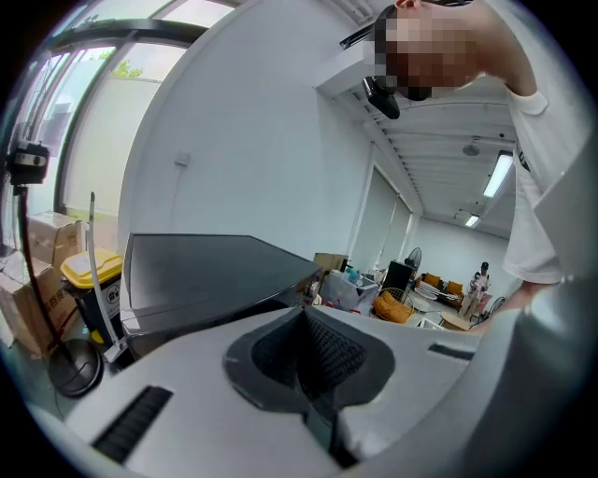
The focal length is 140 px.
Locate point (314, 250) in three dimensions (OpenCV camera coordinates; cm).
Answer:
(15.7, 14.9, 157.6)

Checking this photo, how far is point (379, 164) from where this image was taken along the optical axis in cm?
222.1

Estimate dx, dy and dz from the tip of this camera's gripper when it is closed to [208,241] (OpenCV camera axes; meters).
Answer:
(-0.400, -0.037, 0.433)

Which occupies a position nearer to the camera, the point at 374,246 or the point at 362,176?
the point at 362,176

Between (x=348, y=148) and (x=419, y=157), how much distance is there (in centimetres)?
155.2

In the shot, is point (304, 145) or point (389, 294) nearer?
point (304, 145)

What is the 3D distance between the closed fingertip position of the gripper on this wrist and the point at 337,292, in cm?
157.7

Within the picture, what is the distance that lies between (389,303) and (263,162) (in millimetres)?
2190

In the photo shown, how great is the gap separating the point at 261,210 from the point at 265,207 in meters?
0.05

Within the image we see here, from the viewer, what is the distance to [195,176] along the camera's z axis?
0.78m

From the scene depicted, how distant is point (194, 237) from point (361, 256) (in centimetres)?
272.7

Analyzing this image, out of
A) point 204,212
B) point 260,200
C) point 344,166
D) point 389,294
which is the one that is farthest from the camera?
point 389,294

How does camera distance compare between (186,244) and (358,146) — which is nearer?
(186,244)

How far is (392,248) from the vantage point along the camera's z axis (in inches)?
149.68

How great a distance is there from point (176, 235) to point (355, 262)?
267.8cm

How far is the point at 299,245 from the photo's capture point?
56.35 inches

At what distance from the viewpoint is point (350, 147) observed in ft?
5.00

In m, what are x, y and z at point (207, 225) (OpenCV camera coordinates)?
(-0.664, -0.087, 0.906)

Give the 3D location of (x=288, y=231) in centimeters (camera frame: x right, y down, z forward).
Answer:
(-11.4, -6.0, 131.2)

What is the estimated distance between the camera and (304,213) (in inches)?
53.86

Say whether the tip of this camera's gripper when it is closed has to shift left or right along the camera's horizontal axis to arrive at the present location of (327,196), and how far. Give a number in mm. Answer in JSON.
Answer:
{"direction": "right", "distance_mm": 287}

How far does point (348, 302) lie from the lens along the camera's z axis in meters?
1.38

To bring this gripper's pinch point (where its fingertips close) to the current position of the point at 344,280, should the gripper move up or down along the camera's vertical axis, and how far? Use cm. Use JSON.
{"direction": "down", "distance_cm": 42.3}

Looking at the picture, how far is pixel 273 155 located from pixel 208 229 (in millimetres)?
764

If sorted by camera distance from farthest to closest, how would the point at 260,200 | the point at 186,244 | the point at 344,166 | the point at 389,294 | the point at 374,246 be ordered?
1. the point at 374,246
2. the point at 389,294
3. the point at 344,166
4. the point at 260,200
5. the point at 186,244

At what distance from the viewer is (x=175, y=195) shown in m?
0.73

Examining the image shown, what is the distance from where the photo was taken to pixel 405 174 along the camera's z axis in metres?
2.46
